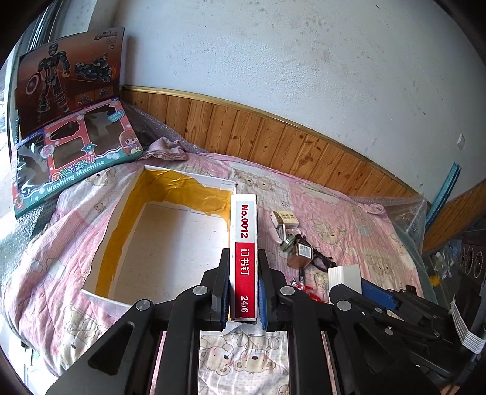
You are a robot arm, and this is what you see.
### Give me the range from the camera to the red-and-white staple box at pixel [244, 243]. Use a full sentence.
From the viewpoint of this photo, the red-and-white staple box at pixel [244, 243] is 0.097 m away.

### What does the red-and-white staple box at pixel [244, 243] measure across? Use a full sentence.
The red-and-white staple box at pixel [244, 243] is roughly 0.014 m across.

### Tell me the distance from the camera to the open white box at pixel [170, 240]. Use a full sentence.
From where the picture was taken, the open white box at pixel [170, 240] is about 0.402 m away.

